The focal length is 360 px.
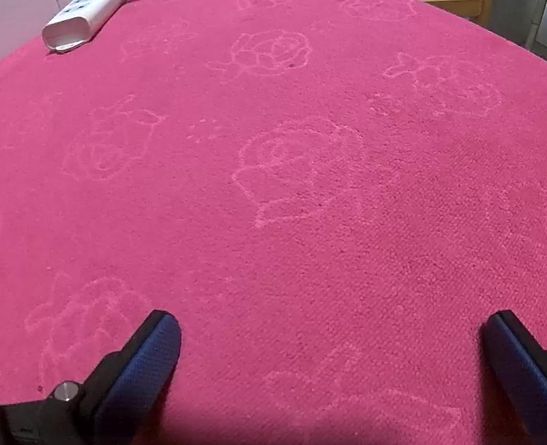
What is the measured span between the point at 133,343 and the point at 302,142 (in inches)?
4.34

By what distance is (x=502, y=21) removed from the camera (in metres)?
1.057

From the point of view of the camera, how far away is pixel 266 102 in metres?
0.180

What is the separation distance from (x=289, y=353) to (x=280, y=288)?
0.023 meters

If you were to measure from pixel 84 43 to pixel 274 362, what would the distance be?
12.24 inches

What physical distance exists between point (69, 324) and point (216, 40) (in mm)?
198

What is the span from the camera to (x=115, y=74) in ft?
0.729

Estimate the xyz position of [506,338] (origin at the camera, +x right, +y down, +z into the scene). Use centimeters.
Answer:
(6.6, 3.5, 8.5)

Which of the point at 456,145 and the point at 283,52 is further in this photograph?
the point at 283,52

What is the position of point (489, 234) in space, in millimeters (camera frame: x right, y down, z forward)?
(82, 5, 121)

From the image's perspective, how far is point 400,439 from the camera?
0.291 feet

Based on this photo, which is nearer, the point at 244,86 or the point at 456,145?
the point at 456,145

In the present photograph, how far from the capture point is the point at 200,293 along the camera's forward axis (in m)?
0.125

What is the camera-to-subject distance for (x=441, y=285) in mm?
114

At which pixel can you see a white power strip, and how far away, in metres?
(85, 13), 0.252 metres

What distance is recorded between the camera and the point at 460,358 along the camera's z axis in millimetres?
99

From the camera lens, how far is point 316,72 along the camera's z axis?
0.625 ft

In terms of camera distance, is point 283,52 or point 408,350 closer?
point 408,350
